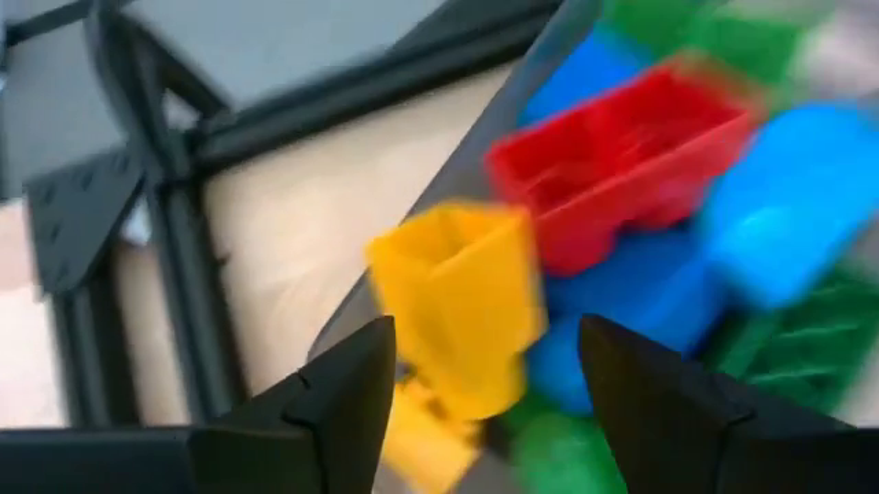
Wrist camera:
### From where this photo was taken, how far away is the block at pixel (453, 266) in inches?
4 in

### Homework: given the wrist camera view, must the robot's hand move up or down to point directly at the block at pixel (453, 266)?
Up

